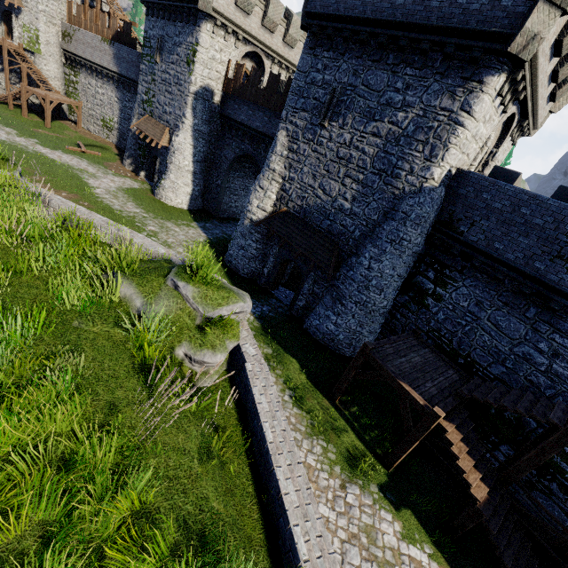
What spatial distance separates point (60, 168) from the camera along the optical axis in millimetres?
23781

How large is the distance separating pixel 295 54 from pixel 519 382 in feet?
96.6

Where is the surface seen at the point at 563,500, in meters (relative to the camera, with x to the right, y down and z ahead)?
(10.38, 8.04, 10.56)

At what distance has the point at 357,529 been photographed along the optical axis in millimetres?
8180

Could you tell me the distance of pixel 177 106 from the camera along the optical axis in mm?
23406

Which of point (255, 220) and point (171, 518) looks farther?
point (255, 220)

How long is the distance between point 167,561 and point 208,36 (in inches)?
1088

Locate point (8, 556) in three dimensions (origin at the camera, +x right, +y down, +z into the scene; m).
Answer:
(-2.65, 2.61, 2.73)

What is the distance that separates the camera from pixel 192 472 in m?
3.92

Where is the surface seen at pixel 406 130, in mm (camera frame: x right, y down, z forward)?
(5250, -6625, 12219)

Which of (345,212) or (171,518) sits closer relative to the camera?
(171,518)

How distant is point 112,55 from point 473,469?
4414 centimetres

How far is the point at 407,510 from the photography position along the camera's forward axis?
357 inches

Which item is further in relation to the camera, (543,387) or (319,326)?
(319,326)

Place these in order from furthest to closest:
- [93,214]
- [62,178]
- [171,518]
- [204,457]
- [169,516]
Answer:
[62,178] → [93,214] → [204,457] → [169,516] → [171,518]

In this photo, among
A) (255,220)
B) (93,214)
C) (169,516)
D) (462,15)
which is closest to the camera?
(169,516)

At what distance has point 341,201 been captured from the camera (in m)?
14.7

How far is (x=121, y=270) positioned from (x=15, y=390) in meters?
3.09

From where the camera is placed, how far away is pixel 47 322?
191 inches

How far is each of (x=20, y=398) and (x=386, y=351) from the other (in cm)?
1052

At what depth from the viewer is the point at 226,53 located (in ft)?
72.4

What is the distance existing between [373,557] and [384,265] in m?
10.1

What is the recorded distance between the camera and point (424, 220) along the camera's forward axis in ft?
40.3
